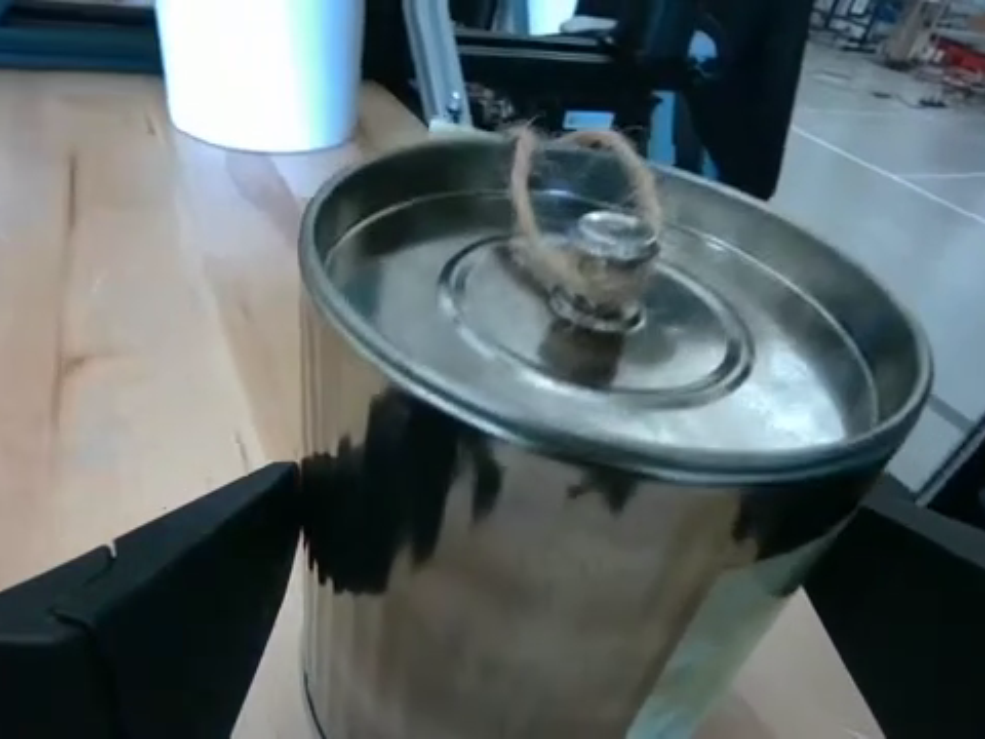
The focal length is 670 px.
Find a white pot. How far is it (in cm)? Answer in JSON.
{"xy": [259, 74], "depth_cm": 30.3}
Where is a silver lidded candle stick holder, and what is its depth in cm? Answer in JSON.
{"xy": [643, 493], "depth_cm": 6.1}
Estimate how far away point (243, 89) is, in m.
0.30
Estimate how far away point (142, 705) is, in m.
0.07
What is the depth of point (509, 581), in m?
0.07
